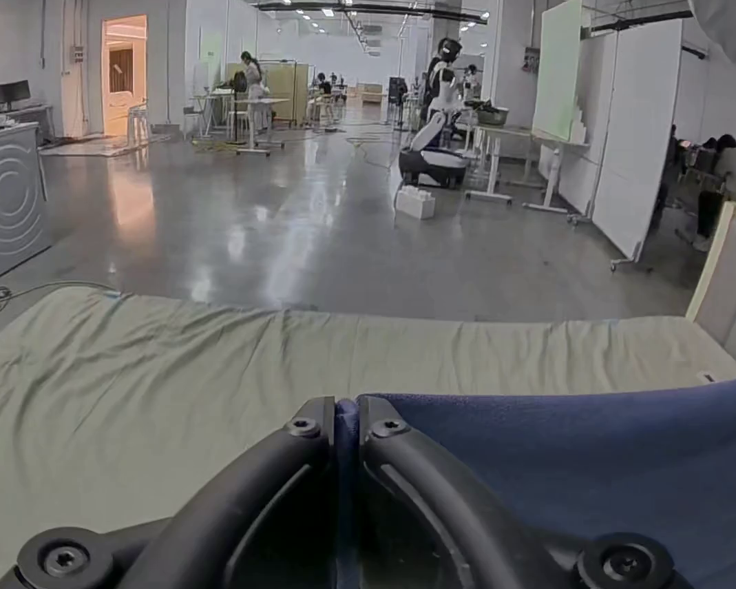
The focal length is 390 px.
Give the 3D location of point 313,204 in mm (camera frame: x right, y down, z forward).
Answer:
(-469, -768, 3296)

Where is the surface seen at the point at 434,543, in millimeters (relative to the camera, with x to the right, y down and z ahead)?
(13, 48, 65)

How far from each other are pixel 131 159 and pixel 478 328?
5214mm

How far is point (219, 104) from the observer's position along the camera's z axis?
18.346ft

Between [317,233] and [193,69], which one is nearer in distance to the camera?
[317,233]

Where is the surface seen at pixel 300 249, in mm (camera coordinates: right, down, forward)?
(-435, -289, 2491)

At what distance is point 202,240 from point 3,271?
4.446ft

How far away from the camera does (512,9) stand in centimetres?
433.4

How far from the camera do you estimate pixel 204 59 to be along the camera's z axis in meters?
5.644

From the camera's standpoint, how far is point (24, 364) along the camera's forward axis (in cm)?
63.9

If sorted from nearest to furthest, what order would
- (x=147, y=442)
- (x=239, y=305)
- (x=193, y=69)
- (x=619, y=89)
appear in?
(x=147, y=442) → (x=239, y=305) → (x=619, y=89) → (x=193, y=69)

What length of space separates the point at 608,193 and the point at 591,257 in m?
0.675

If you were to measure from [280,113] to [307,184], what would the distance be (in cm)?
327.9

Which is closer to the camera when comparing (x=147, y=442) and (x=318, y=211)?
(x=147, y=442)

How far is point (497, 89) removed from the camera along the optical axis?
487.2cm

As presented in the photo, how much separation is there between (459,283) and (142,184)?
3.324m

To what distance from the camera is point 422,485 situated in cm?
7.4

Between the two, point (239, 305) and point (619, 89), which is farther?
point (619, 89)

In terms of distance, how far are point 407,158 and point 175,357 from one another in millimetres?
3525

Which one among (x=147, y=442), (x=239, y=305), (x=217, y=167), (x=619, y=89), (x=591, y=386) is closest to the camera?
(x=147, y=442)

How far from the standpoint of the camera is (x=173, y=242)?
2418mm

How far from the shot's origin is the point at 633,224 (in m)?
2.453

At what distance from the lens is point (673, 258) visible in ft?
9.110
